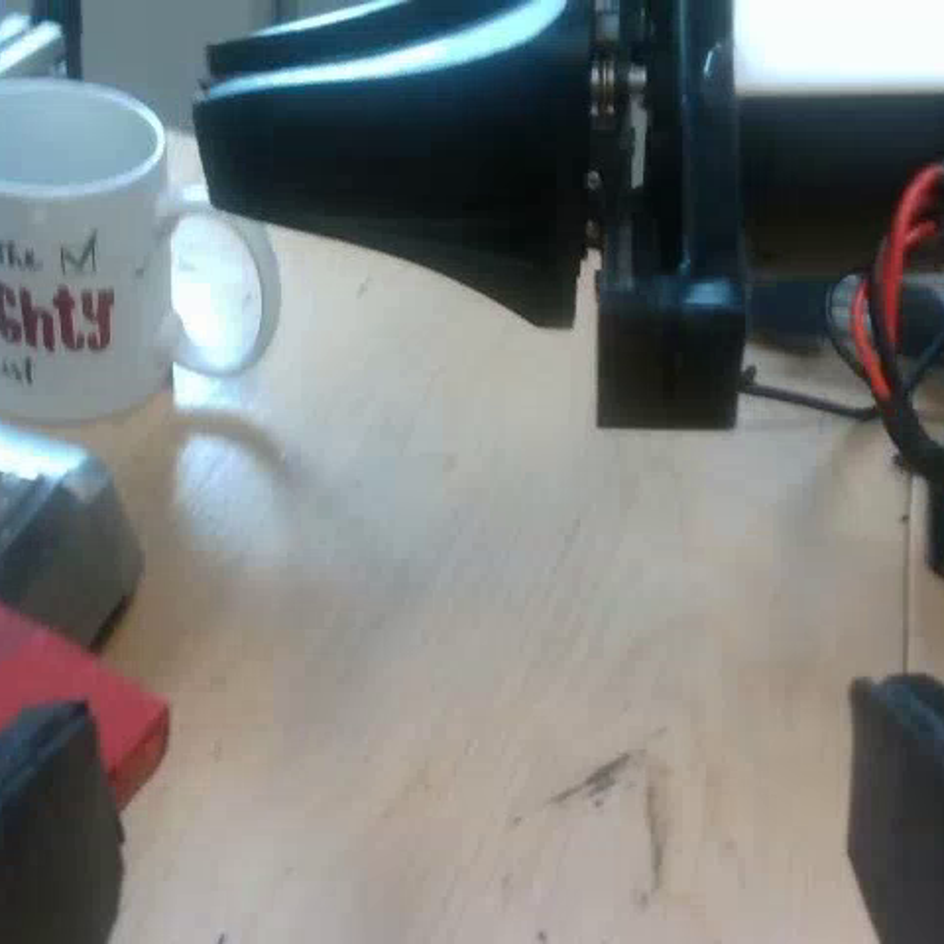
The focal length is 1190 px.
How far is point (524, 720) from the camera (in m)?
0.374
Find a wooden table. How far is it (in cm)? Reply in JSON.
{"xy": [451, 612], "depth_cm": 40.4}
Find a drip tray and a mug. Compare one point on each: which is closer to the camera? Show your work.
Drip tray: at (40, 520), depth ≈ 33.3 cm
Mug: at (48, 244), depth ≈ 39.7 cm
Depths: 33.3 < 39.7
Closer to the camera: drip tray
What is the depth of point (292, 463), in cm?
45.0
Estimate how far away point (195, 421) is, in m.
0.461
